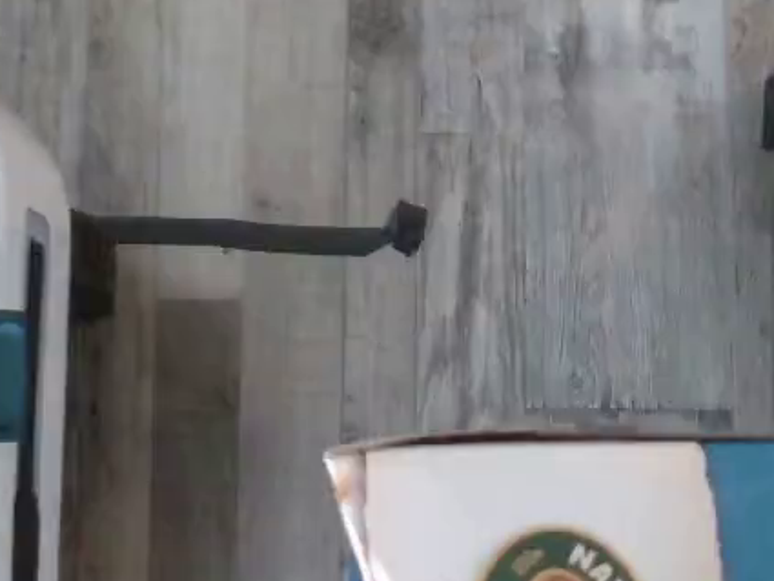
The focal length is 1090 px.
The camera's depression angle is 83°.
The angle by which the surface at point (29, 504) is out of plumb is 0°.
